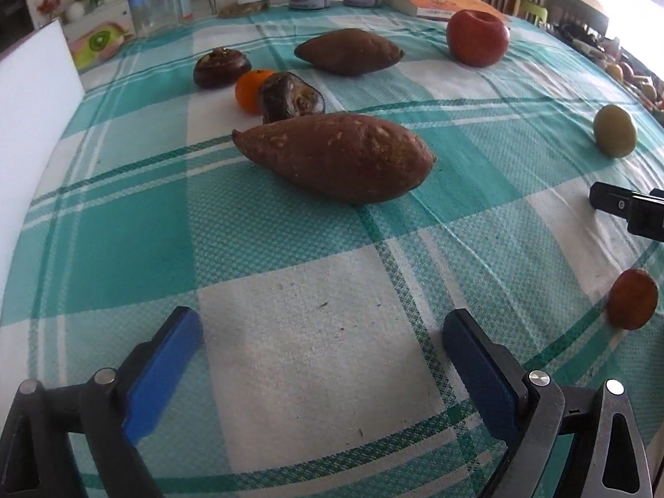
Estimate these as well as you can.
(1) Which way should a virtual pan shift the view, left or right, so that the red apple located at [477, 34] drifts toward the edge?
Solution: left
(2) Which of the sweet potato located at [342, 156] or the red apple would a wiper moving upward from the image's bottom border reach sooner?
Solution: the sweet potato
(3) Of the sweet potato and the red apple, is the red apple the one that isn't nearer the camera?
Solution: yes
(4) Which word wrongly describes where the dark brown fruit located at [284, 95] is relative to the red apple, left or right?
Solution: right
